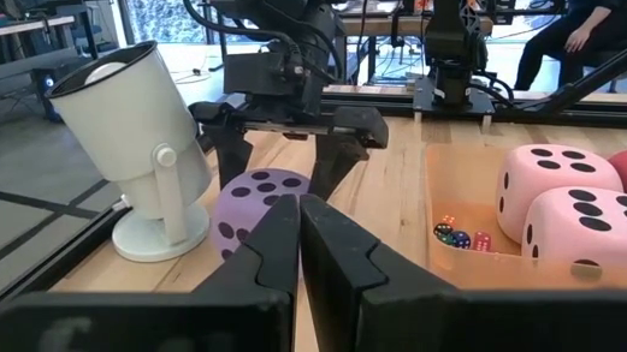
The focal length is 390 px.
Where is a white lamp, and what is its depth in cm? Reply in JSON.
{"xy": [117, 101], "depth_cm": 32.3}
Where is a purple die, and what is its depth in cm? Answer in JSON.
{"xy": [254, 190], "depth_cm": 32.8}
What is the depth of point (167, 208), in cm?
37.1
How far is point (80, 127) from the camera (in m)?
0.337
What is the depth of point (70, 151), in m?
2.818
